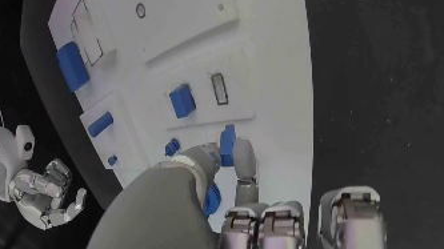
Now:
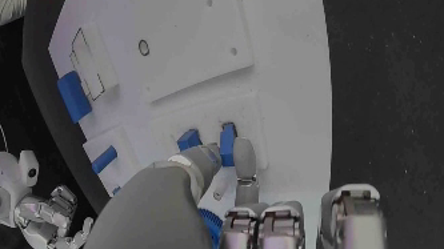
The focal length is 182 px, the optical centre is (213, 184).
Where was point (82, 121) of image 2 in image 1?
[78, 92]
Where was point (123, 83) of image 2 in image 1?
[120, 48]
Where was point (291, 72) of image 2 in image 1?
[272, 25]
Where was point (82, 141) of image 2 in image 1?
[78, 113]
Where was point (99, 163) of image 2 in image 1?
[94, 127]
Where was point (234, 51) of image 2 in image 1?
[220, 7]
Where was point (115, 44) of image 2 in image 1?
[114, 11]
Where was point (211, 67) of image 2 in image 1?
[201, 23]
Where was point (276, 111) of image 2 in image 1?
[260, 62]
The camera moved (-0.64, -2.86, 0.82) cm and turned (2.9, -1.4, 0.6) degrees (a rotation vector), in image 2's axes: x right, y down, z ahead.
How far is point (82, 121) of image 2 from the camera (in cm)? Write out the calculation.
In image 1: (78, 92)
Lens distortion: too large to triangulate
Depth by eye: about 26.3 cm
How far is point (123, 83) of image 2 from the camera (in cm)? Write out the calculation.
In image 1: (120, 48)
Lens distortion: too large to triangulate
Depth by eye: about 17.4 cm
